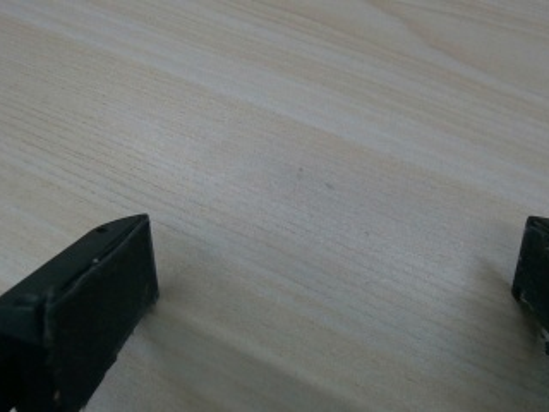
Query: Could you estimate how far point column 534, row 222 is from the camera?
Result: In this image, the depth of point column 534, row 222 is roughly 78 mm.
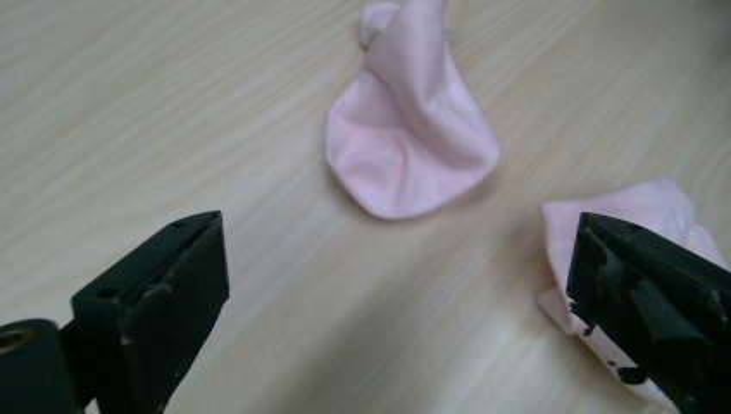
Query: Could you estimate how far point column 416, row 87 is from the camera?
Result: In this image, the depth of point column 416, row 87 is roughly 159 mm.
